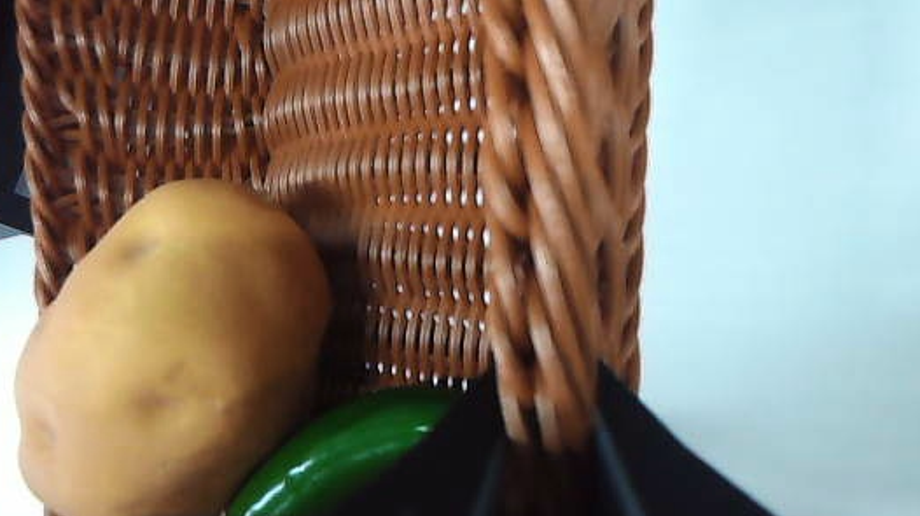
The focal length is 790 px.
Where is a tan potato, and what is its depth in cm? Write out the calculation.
Location: (167, 371)
Edges: (70, 275), (270, 450)
Size in pixels = √((270 − 70)² + (450 − 275)²) = 266 px
Physical size ≈ 5.8 cm
Depth = focal length × physical size ÷ size in pixels = 790 × 5.8 ÷ 266 = 17.2 cm
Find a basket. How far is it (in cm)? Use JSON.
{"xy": [368, 11], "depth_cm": 20.5}
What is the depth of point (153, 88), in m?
0.225
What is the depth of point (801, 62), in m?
0.370
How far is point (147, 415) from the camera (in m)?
0.160
